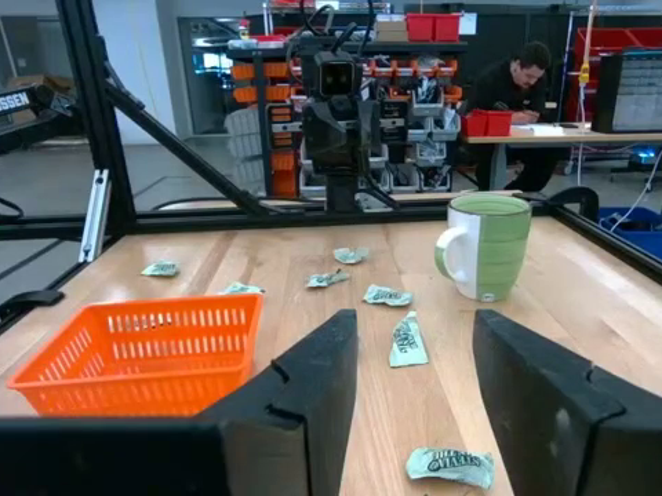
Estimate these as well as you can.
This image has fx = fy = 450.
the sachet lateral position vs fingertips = Right by 3.8 centimeters.
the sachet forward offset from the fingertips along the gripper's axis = 11.5 centimeters.
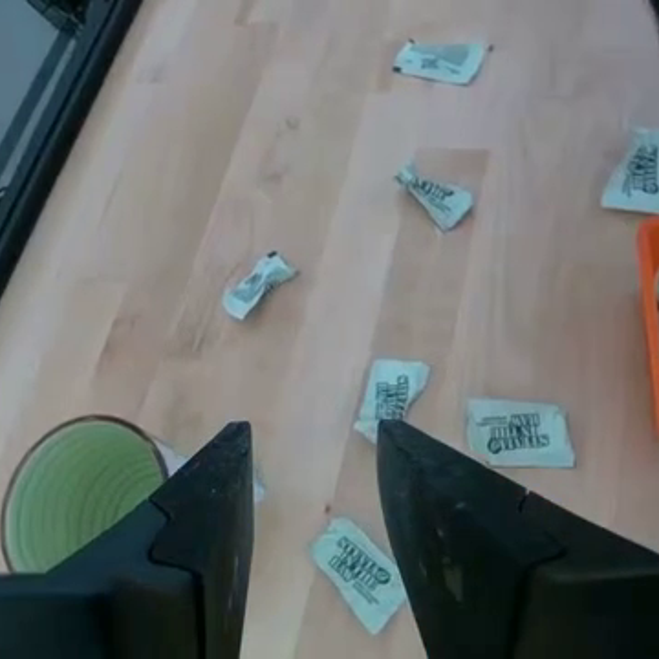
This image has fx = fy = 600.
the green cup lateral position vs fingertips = Left by 9.3 centimeters.
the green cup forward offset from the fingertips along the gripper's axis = 13.7 centimeters.
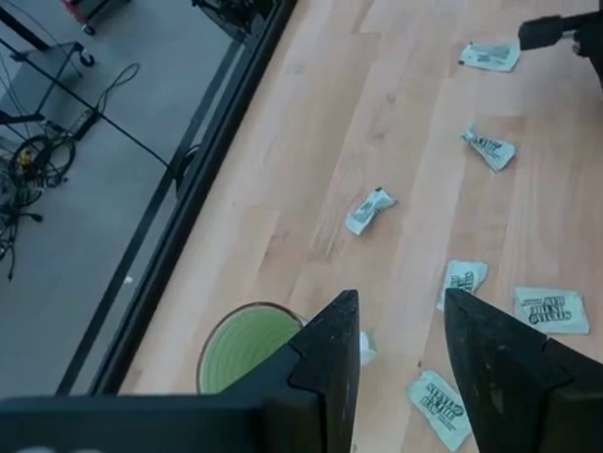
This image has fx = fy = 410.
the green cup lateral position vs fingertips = Left by 9.0 centimeters.
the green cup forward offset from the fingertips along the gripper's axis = 13.7 centimeters.
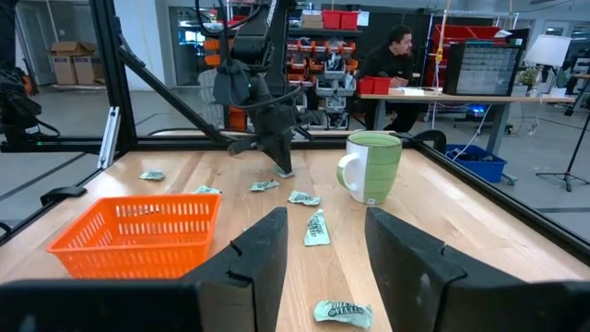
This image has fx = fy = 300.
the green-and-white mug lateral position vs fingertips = Right by 10.6 centimeters.
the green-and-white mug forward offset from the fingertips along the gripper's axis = 33.3 centimeters.
